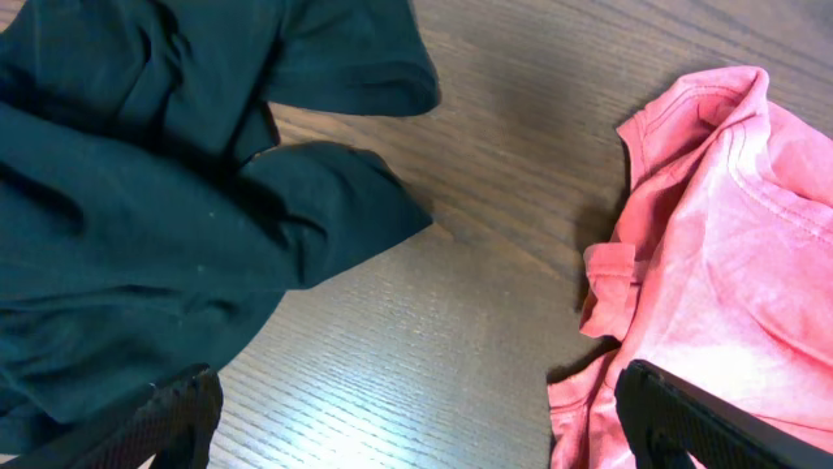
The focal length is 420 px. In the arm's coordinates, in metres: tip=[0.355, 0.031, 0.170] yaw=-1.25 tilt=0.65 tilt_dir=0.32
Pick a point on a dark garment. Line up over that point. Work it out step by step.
Dark garment: at (165, 232)
Where the gripper would land: (416, 342)
Gap right in the image ≈ -0.145 m
Gap up in the image ≈ 0.061 m
Image right, in the arm's axes = (cos(yaw), sin(yaw)) = (cos(-1.25), sin(-1.25)) = (0.315, -0.949)
Image up, in the arm's axes = (-sin(yaw), cos(yaw)) = (0.949, 0.315)
Move = gap right × image right + gap up × image up = -0.145 × (0.315, -0.949) + 0.061 × (0.949, 0.315) = (0.012, 0.157) m
New position = tip + move = (0.355, 0.031) + (0.012, 0.157) = (0.367, 0.188) m
Distance to move = √(0.012² + 0.157²) = 0.157 m
Already lined up (within 0.02 m)? 0.157 ≥ 0.02, so no
